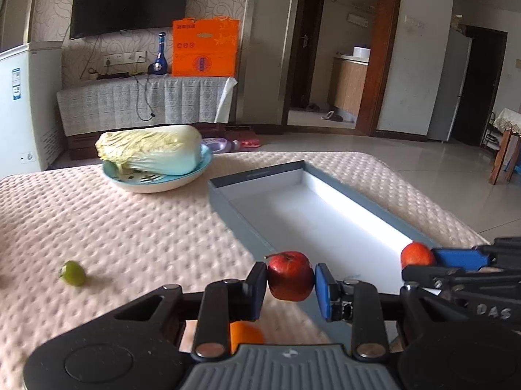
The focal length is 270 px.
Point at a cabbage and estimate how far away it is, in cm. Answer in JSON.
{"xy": [171, 148], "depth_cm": 39.4}
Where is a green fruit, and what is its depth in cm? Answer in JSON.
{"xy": [72, 272], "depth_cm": 20.6}
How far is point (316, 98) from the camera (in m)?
3.453
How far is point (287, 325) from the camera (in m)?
0.231
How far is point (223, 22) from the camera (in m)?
1.295
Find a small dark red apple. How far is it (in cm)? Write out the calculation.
Pixel: (291, 275)
Endpoints: (289, 251), (292, 300)
Span in the image = sqrt((292 - 289)**2 + (300 - 251)**2) = 49 px
Real span ~ 2.9 cm
Depth = focal length * real span / span in the image = 270 * 2.9 / 49 = 16.0 cm
